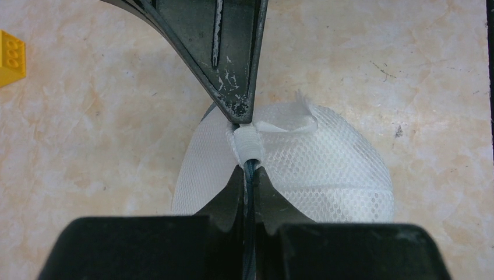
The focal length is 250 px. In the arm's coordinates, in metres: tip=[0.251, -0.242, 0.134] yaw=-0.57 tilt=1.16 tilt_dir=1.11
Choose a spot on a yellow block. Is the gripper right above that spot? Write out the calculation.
Yellow block: pixel (13, 46)
Going straight down, the gripper lands at: (279, 189)
Gap right in the picture ≈ -0.385 m
Gap up in the picture ≈ 0.213 m
Picture right, in the arm's axes = (cos(yaw), sin(yaw)) = (cos(-0.57), sin(-0.57)) = (0.842, -0.540)
Picture up, in the arm's axes = (-sin(yaw), cos(yaw)) = (0.540, 0.842)
Move = gap right * picture right + gap up * picture up = -0.385 * (0.842, -0.540) + 0.213 * (0.540, 0.842) = (-0.209, 0.387) m
Goal = tip + move = (0.251, -0.242) + (-0.209, 0.387) = (0.042, 0.145) m
Length of the move = sqrt((-0.209)^2 + 0.387^2) = 0.440 m
Lined up (within 0.02 m)? 0.440 >= 0.02, so no
